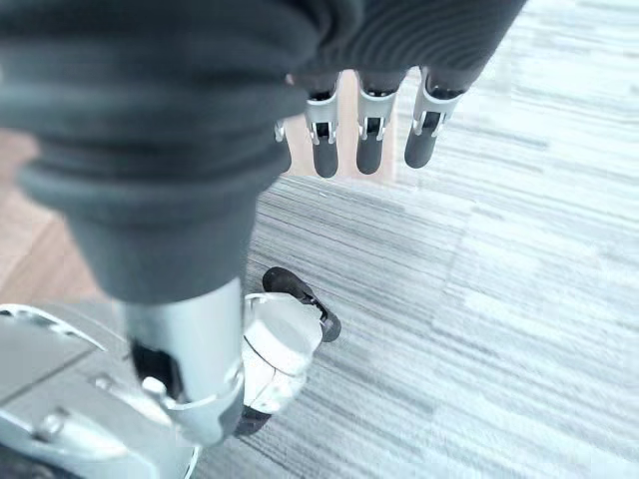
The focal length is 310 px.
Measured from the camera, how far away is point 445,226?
2.030 ft

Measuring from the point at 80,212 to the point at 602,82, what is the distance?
3.099ft

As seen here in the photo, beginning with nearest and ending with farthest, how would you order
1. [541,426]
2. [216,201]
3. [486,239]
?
[216,201] < [541,426] < [486,239]

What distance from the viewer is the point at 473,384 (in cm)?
51.9

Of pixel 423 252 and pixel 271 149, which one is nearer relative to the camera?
pixel 271 149

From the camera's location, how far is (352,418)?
529 mm

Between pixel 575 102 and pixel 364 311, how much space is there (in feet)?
2.00

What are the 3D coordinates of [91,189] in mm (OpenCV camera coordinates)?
(-37, -11, 54)

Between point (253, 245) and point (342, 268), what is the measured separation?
0.21 metres

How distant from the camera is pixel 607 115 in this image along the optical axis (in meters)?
0.61

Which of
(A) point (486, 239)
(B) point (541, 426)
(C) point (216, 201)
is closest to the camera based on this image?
(C) point (216, 201)

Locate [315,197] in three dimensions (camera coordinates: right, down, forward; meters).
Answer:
(0.024, -0.131, 0.716)

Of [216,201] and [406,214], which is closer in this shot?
[216,201]

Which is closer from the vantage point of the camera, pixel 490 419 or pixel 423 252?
pixel 490 419

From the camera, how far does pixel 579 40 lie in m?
0.69

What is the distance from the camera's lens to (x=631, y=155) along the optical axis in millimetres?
579

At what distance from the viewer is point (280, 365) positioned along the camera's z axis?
27.8 centimetres

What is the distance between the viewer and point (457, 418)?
504 millimetres

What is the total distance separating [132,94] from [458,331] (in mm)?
602

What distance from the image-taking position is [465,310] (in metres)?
0.56

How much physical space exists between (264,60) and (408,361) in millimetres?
578

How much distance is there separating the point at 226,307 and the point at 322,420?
528 millimetres

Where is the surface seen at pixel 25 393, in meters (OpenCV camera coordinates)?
(-0.158, 0.079, 0.178)
